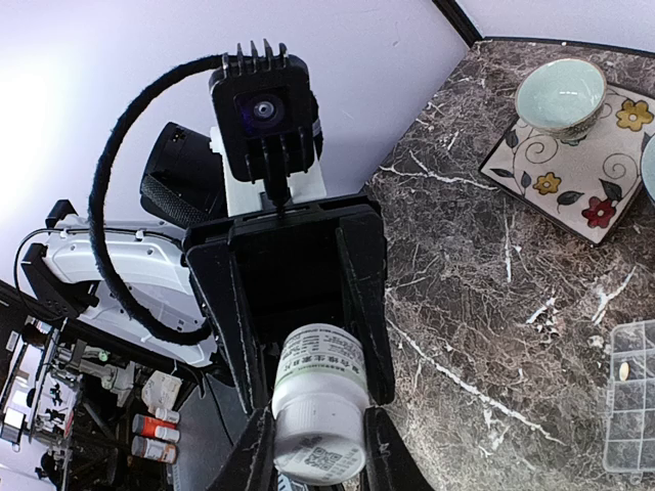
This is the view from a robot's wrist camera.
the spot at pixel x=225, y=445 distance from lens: 59.8 cm
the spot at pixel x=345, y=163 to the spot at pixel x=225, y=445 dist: 60.8 cm
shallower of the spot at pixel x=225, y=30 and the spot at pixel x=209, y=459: The spot at pixel x=225, y=30
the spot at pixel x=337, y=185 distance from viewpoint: 69.2 cm
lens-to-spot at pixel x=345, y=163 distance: 67.5 cm
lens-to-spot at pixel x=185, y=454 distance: 69.2 cm
